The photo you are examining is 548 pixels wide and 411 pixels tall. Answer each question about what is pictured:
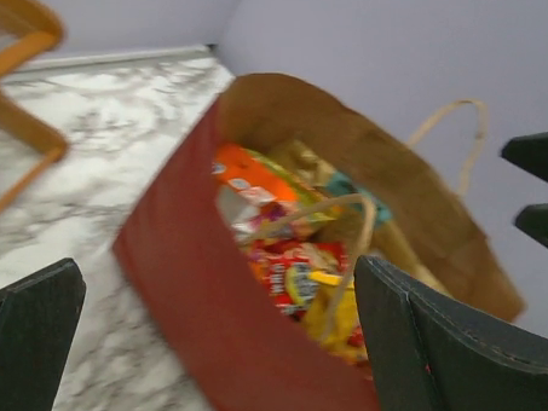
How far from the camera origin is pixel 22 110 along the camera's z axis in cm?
51.2

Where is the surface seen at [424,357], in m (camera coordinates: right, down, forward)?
(0.030, 0.031, 0.099)

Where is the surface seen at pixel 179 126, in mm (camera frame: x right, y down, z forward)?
(-142, -119, 706)

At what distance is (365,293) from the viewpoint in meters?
0.14

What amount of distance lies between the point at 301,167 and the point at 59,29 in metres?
0.27

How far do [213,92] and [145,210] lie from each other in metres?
0.45

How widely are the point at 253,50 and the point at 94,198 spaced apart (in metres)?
0.47

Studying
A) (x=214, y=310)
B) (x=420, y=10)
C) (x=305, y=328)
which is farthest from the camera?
(x=420, y=10)

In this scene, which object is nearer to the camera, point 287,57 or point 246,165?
point 246,165

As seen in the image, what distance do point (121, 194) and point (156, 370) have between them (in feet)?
0.72

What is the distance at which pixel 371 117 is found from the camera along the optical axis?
78.6 cm

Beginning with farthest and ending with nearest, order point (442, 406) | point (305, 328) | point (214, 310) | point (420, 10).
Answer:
1. point (420, 10)
2. point (305, 328)
3. point (214, 310)
4. point (442, 406)

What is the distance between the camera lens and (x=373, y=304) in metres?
0.13

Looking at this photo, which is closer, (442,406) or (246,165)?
(442,406)

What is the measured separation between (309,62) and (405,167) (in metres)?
0.42

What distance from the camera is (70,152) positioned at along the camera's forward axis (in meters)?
0.57

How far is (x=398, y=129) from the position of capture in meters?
0.77

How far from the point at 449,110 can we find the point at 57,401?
0.62 m

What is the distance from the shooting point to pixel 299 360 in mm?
311

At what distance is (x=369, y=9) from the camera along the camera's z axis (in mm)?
738

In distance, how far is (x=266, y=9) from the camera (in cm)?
84.3

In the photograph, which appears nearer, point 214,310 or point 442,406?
point 442,406

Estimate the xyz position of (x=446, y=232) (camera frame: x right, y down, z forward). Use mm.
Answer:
(159, 25, 449)
